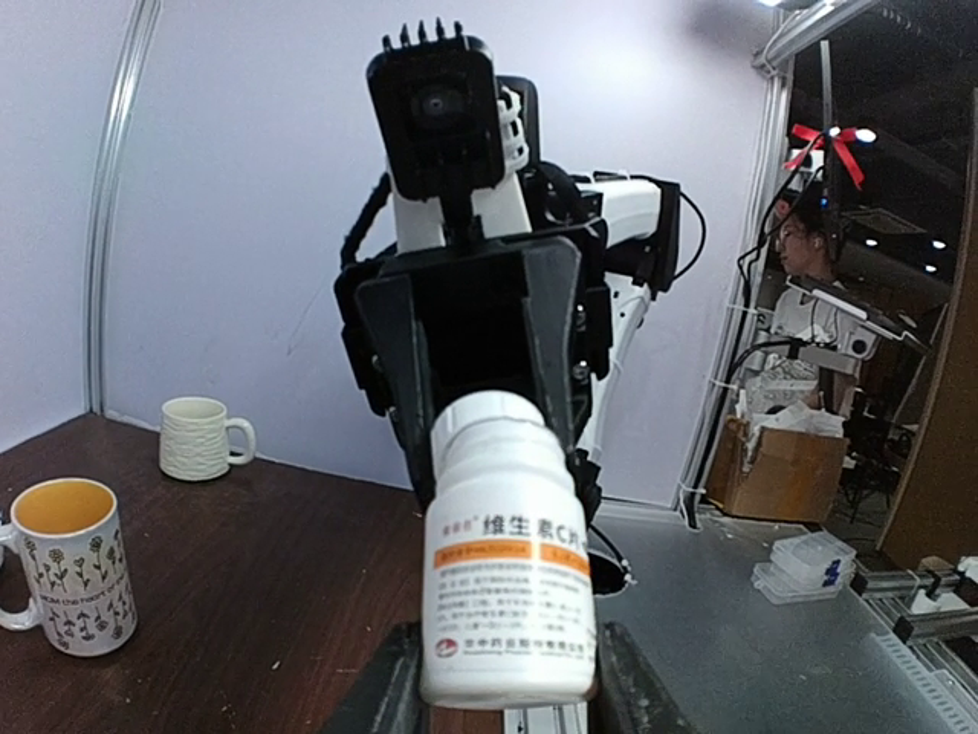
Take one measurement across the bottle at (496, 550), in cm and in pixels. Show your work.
Physical size ≈ 3.0 cm
Edges: (425, 549), (585, 552)
Size in the image = √((585 - 425)² + (552 - 549)²) = 160 px
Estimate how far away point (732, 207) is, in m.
0.676
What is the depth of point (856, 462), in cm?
326.8
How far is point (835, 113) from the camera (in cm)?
46.6
